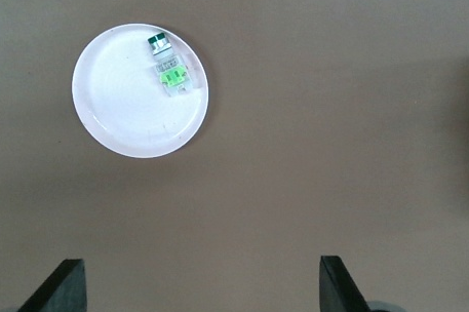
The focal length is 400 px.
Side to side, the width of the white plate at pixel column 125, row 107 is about 19 centimetres.
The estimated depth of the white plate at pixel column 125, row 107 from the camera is 56 centimetres.
